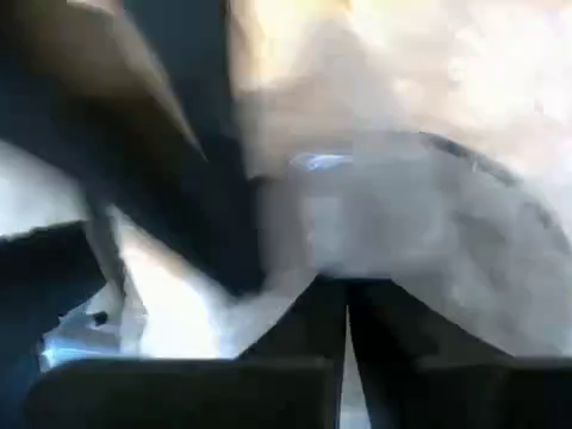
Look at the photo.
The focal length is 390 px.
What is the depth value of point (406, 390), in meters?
0.060 meters.
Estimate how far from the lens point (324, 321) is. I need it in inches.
2.7 inches.
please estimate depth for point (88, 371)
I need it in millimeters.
35 millimeters.
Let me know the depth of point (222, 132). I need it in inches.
3.3 inches.
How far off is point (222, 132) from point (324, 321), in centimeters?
4.5 centimeters.
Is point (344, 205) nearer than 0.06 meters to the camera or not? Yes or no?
No.
